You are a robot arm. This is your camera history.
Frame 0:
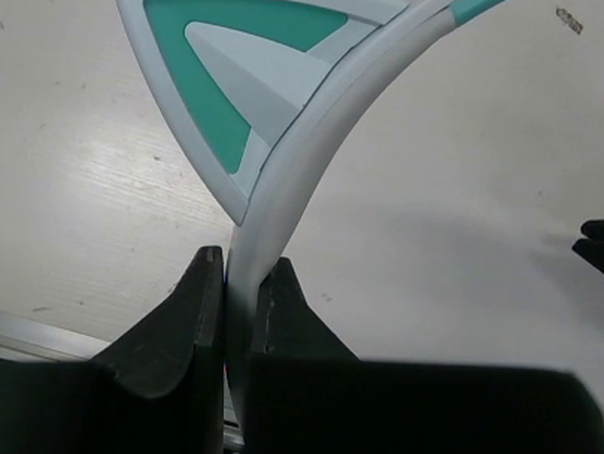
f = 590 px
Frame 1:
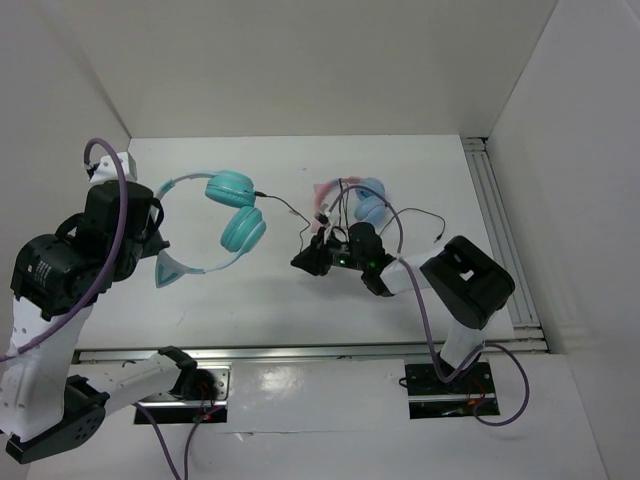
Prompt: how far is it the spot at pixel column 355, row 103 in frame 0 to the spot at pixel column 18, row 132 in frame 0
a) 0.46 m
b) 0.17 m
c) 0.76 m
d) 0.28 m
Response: a)

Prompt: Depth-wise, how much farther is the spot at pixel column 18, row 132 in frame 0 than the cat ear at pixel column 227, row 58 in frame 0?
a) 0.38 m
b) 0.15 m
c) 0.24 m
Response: a)

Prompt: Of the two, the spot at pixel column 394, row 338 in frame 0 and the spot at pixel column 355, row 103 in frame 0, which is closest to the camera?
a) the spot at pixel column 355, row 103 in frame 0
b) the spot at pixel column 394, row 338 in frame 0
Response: a)

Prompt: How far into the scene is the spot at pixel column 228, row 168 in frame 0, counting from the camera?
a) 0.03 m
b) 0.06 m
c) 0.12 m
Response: c)

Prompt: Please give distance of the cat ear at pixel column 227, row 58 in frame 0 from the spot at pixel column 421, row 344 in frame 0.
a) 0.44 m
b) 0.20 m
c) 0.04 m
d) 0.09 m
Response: a)

